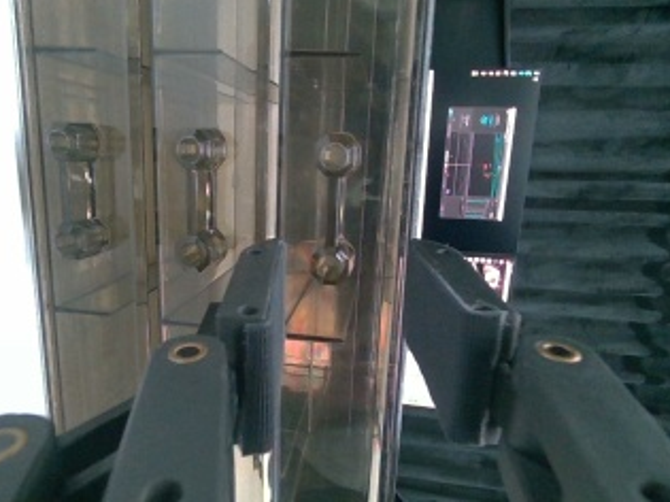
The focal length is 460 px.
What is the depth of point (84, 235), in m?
0.10
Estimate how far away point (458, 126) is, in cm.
160.8
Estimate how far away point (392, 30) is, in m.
0.09
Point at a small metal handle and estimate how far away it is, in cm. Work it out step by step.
Location: (201, 145)
Edge pixels: (202, 128), (202, 269)
Apparent size = 269 - 128 = 141 px
True size ≈ 2.9 cm
Distance from the camera = focal length · true size / apparent size = 460 · 2.9 / 141 = 9.5 cm
